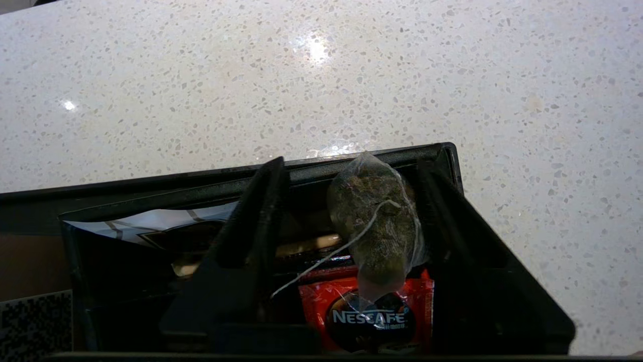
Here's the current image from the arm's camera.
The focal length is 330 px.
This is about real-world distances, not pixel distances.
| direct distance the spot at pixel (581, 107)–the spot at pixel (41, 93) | 41.4 cm |
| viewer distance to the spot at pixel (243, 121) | 24.6 cm |
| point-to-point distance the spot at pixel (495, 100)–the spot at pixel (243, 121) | 18.5 cm |
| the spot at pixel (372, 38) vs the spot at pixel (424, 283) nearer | The spot at pixel (424, 283) |
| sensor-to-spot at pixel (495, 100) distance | 23.5 cm |
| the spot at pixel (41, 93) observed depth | 26.4 cm |
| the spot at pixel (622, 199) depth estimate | 22.1 cm |
